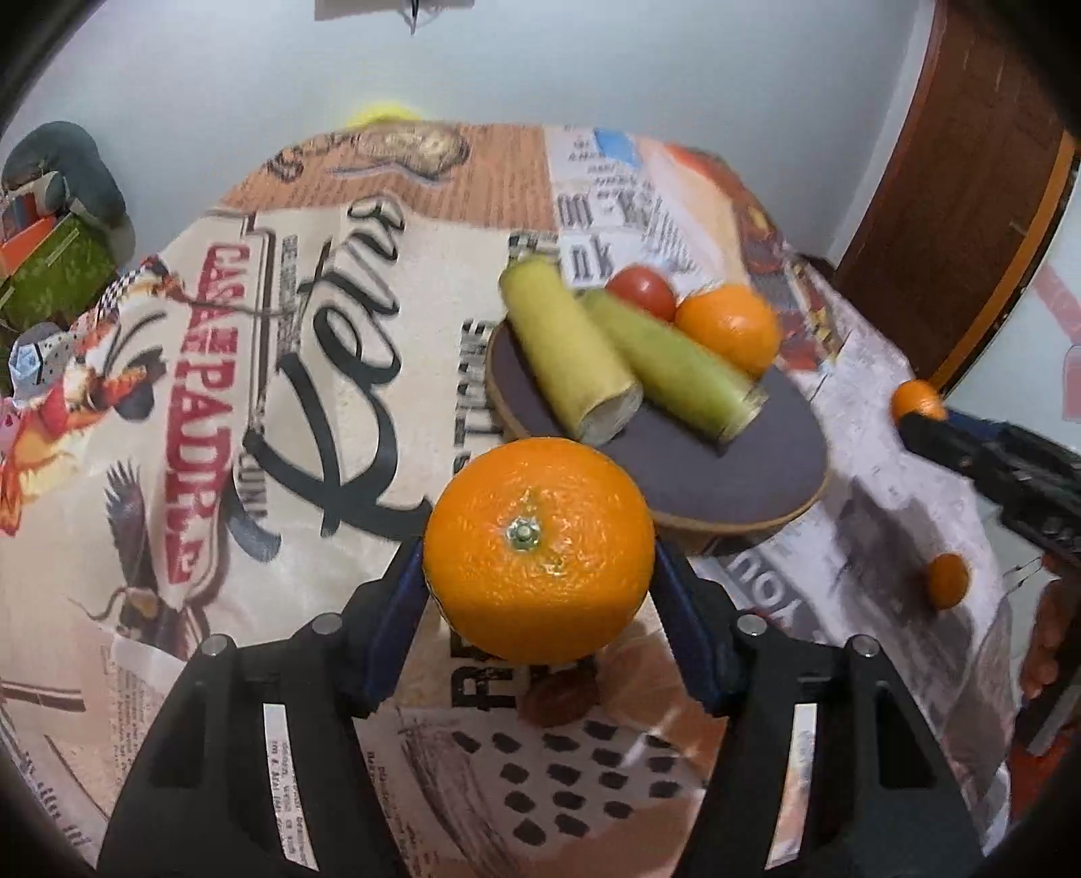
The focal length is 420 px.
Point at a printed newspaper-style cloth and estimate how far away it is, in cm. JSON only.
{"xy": [271, 406], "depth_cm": 16.0}
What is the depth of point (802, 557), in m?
0.17
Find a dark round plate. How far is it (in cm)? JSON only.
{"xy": [756, 483], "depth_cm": 18.2}
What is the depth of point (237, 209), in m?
0.25
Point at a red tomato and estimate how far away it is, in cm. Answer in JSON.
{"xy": [636, 285], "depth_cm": 22.8}
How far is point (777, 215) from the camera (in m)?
1.44
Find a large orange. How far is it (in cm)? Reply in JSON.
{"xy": [538, 537], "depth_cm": 9.3}
